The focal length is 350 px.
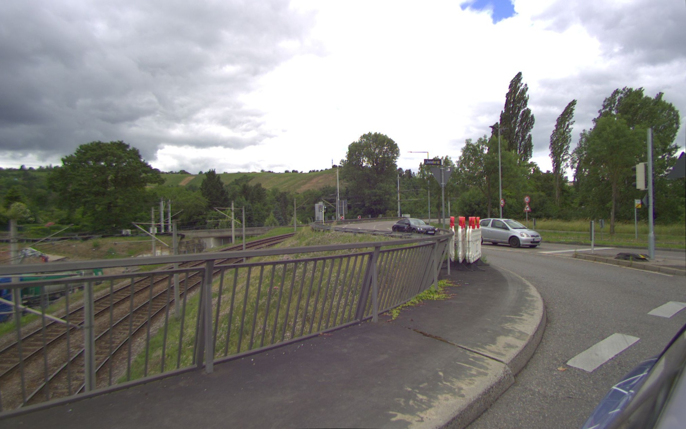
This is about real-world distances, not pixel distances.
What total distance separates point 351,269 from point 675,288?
773 cm

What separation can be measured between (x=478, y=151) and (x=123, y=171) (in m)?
66.0

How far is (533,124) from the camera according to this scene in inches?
2861

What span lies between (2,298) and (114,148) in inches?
2303

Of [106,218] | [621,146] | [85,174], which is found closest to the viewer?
[621,146]

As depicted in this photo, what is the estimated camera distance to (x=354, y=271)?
1227 cm

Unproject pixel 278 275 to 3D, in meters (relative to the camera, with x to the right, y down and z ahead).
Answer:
(-3.17, 3.32, 18.86)

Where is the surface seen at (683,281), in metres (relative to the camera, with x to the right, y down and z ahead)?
(7.88, 1.55, 8.11)

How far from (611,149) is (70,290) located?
4071 cm

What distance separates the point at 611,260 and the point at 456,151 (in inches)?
1083

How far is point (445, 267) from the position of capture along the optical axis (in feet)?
29.2

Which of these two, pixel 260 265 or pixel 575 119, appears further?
pixel 575 119

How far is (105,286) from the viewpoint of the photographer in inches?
1134

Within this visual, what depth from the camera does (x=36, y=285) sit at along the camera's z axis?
27.0m

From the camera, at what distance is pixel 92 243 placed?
58973 mm

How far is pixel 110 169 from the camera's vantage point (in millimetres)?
70228

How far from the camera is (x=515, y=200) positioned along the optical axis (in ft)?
166

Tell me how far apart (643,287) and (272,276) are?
15256mm

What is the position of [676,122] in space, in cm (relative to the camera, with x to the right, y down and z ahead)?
(5211, -1301, 5466)

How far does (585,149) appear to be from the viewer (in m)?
28.7

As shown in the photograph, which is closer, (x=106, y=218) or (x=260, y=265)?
(x=260, y=265)

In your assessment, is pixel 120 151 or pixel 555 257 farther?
pixel 120 151

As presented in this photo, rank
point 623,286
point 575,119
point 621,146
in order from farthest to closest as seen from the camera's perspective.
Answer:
1. point 575,119
2. point 621,146
3. point 623,286
